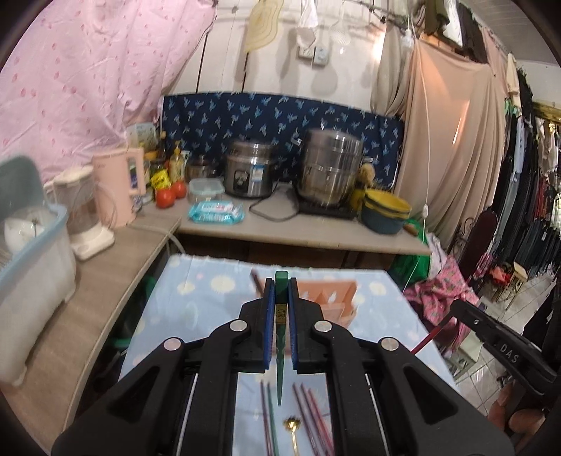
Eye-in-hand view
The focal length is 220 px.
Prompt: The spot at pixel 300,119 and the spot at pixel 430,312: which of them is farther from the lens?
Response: spot at pixel 300,119

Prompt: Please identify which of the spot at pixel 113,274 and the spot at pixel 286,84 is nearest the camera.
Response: spot at pixel 113,274

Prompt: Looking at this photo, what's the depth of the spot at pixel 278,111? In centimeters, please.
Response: 104.5

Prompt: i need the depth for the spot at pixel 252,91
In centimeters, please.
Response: 107.8

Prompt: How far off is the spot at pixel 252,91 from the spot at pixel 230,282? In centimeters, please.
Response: 109.2

